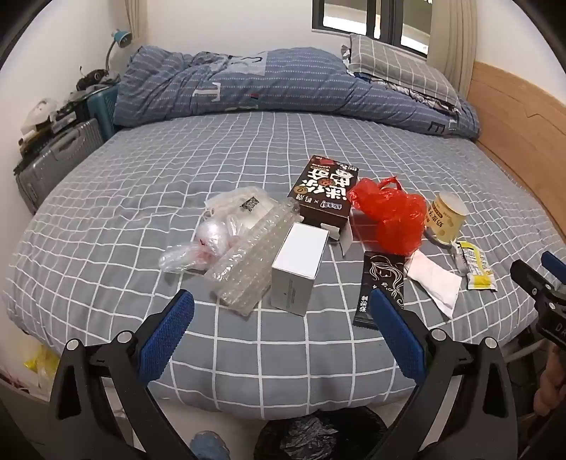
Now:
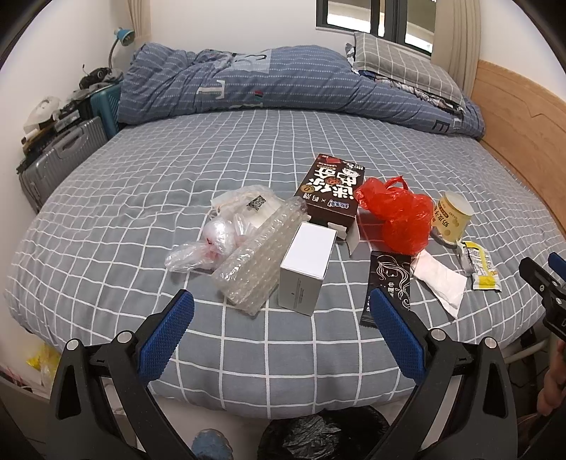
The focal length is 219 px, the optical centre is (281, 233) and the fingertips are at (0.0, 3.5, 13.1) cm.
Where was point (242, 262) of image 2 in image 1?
[234, 262]
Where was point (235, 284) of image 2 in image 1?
[228, 284]
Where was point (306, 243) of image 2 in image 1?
[298, 243]
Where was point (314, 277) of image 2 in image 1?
[306, 278]
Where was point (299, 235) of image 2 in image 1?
[291, 236]
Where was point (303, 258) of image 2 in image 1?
[295, 258]
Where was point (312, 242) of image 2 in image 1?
[304, 242]
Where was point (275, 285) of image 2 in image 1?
[267, 285]
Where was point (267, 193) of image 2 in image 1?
[261, 194]
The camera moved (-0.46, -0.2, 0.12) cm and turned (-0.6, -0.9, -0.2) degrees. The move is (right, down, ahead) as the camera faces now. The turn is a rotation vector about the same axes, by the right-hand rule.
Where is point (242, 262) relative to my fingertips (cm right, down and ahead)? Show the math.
In image 1: (234, 262)
Lens distortion: small
Corrected for the turn = (234, 262) rotated by (0.6, 0.9, 0.2) degrees = (238, 259)
Parallax in x = 238 - 242 = -4 px, too small to triangulate
Depth ≈ 20.3 cm
Right of the camera = (x - centre x) × depth / focal length = (242 - 281) × 20.3 / 219 = -3.6 cm
Down from the camera = (y - centre y) × depth / focal length = (262 - 233) × 20.3 / 219 = 2.7 cm
From the fingertips = (right, down, depth) - fingertips = (-3.6, 2.7, 20.3) - (0.0, 3.5, 13.1) = (-3.6, -0.8, 7.2) cm
If I closed now, would that point be between the fingertips? no
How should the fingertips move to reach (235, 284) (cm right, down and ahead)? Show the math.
In image 1: (228, 284)
Lens distortion: small
Corrected for the turn = (228, 284) rotated by (0.6, 0.9, 0.2) degrees = (232, 281)
Parallax in x = 232 - 235 = -3 px, too small to triangulate
Depth ≈ 19.9 cm
Right of the camera ≈ -4.3 cm
Down from the camera ≈ 4.9 cm
From the fingertips = (right, down, depth) - fingertips = (-4.3, 4.9, 19.9) - (0.0, 3.5, 13.1) = (-4.3, 1.4, 6.8) cm
If I closed now, would that point be between the fingertips? no
